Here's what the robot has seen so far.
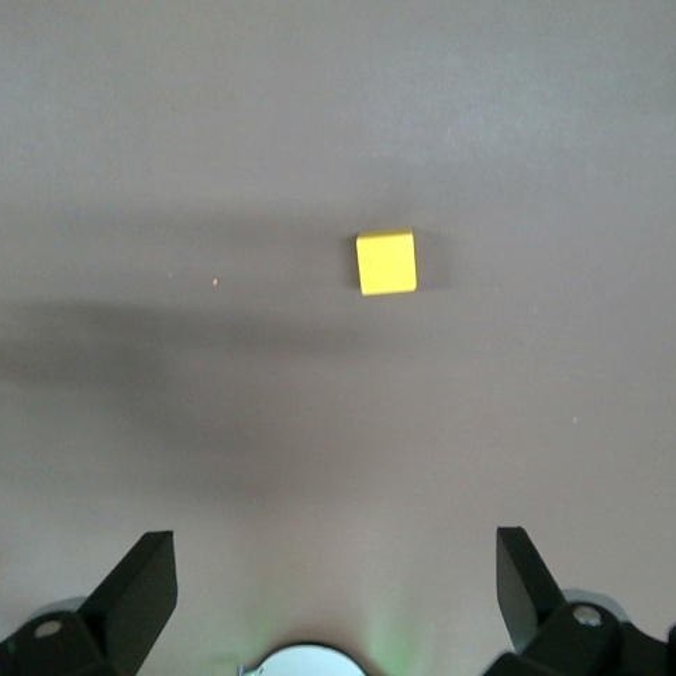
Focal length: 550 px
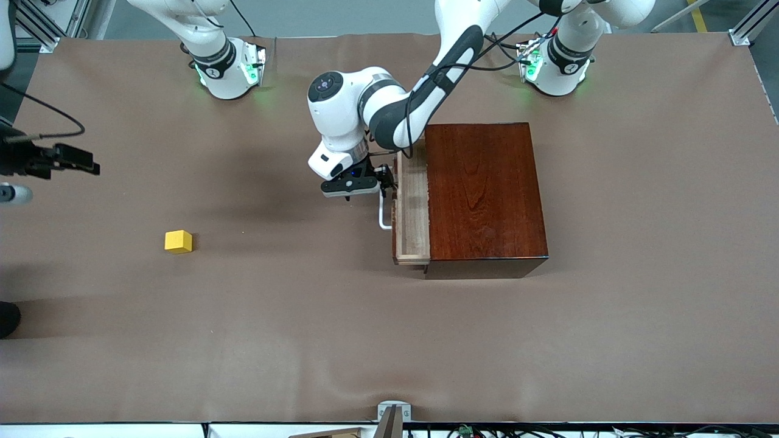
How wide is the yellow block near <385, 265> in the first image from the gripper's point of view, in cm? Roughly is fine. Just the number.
5
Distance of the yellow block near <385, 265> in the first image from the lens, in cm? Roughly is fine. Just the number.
48
